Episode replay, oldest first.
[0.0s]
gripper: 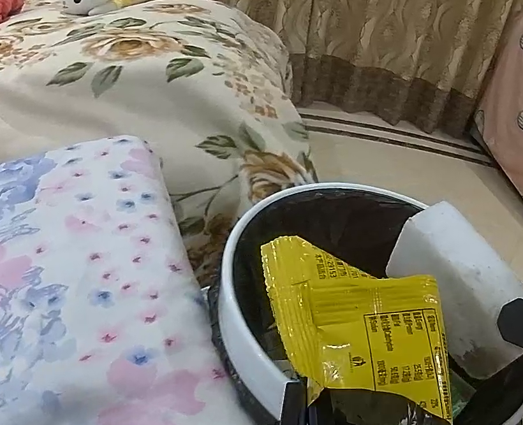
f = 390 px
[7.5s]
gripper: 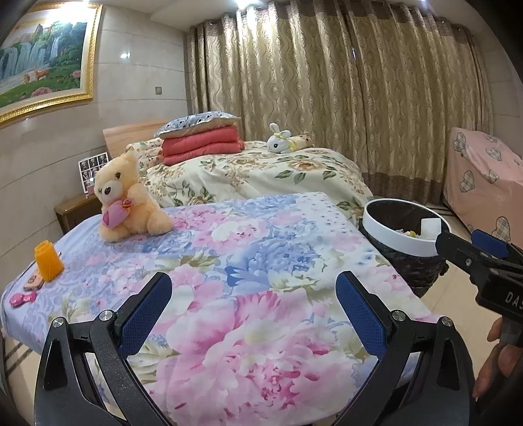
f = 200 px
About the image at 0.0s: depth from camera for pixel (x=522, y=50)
I'd say 139.1 centimeters.
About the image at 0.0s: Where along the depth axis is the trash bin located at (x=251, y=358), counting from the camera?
Roughly 16.2 centimeters.
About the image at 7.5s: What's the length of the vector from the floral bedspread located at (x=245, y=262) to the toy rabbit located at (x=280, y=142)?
Looks like 103.7 centimeters.
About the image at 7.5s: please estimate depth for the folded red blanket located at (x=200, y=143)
The depth is 127.0 centimeters.
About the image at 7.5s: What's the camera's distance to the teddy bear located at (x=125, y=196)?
The camera is 37.3 centimeters from the teddy bear located at (x=125, y=196).
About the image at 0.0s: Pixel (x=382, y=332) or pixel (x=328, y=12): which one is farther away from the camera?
Pixel (x=328, y=12) is further.
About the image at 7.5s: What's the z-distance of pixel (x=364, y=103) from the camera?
143.0 centimeters, roughly.
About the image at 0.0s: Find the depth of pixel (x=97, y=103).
59.7 centimeters.
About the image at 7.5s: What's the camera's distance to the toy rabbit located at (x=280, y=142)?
It's about 118.7 centimeters away.
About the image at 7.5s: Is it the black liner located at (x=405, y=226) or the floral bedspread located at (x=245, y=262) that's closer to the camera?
I'd say the floral bedspread.
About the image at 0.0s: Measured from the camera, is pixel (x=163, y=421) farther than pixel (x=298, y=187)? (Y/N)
N
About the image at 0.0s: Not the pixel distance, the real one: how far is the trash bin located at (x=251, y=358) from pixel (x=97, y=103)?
Just about 56.8 centimeters.
